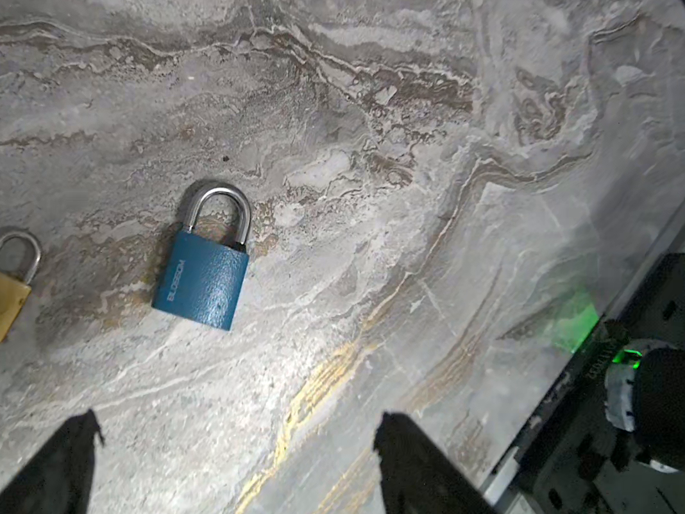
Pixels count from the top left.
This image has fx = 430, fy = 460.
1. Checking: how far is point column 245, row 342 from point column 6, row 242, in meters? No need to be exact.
0.12m.
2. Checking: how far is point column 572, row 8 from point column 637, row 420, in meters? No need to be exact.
0.25m.
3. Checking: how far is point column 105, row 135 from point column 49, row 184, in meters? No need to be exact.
0.03m.
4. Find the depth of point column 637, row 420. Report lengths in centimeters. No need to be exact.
30cm.
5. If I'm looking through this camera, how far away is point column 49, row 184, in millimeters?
166mm.
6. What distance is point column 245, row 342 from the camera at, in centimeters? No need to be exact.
21cm.
